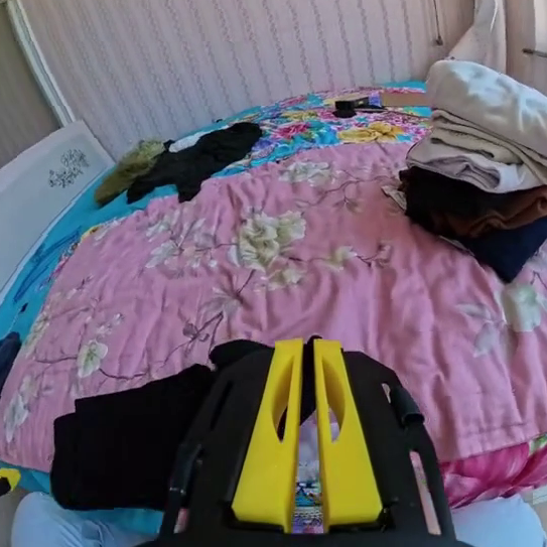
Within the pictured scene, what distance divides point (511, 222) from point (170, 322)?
22.37 inches

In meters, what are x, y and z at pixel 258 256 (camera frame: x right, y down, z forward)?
(-0.028, -0.032, 0.533)

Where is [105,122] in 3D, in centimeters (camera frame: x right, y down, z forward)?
(-117.3, -110.4, 170.2)

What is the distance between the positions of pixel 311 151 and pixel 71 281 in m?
0.819

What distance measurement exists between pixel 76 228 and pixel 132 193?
0.395 m

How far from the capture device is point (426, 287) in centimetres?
35.3

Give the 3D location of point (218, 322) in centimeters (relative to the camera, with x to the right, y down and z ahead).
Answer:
(-8.8, 7.5, 43.7)

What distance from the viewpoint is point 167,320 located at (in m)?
0.482

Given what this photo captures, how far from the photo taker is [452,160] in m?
0.363

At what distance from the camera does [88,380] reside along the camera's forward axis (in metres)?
0.439

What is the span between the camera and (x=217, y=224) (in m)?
0.671

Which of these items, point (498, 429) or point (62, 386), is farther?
point (62, 386)

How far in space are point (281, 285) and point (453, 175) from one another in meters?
0.315

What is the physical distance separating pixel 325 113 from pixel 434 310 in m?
1.128

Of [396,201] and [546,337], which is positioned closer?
[546,337]

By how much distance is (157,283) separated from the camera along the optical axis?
581 millimetres

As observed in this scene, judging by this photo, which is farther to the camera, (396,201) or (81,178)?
(81,178)

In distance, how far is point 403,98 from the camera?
1.133 meters

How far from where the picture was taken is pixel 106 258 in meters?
0.758

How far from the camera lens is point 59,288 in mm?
774

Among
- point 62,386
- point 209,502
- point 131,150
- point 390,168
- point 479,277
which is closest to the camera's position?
point 209,502

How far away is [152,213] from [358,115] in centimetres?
84.8

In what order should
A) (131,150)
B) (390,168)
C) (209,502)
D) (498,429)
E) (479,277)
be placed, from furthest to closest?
1. (131,150)
2. (390,168)
3. (479,277)
4. (498,429)
5. (209,502)
